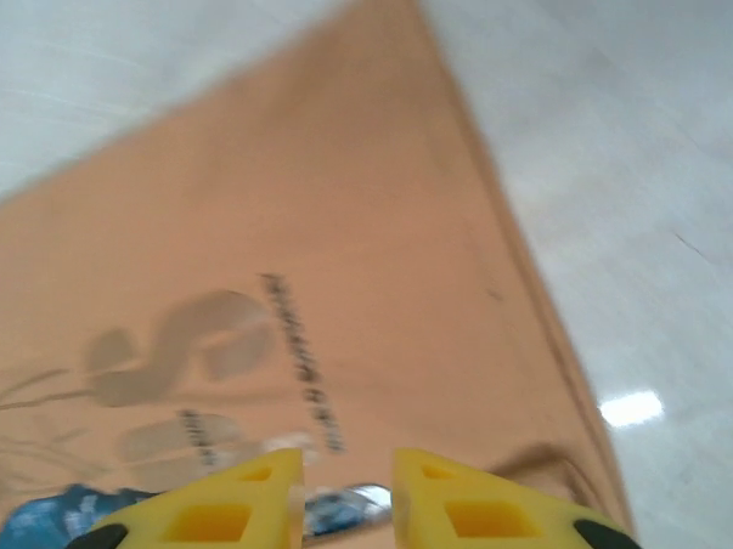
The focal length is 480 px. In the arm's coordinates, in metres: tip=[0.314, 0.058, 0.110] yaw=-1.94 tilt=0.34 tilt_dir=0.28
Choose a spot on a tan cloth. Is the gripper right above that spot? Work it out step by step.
Tan cloth: pixel (321, 219)
Spot straight below the gripper: (398, 331)
Offset right in the picture ≈ -0.032 m
Offset up in the picture ≈ 0.046 m
Picture right, in the arm's axes = (cos(yaw), sin(yaw)) = (cos(-1.94), sin(-1.94)) = (-0.361, -0.933)
Picture up, in the arm's axes = (-sin(yaw), cos(yaw)) = (0.933, -0.361)
Move = offset right · picture right + offset up · picture up = -0.032 · (-0.361, -0.933) + 0.046 · (0.933, -0.361) = (0.054, 0.013) m
Goal = tip + move = (0.314, 0.058) + (0.054, 0.013) = (0.368, 0.071) m
Length of the move = √(0.054² + 0.013²) = 0.056 m
Lined up (within 0.02 m)? 0.056 ≥ 0.02, so no
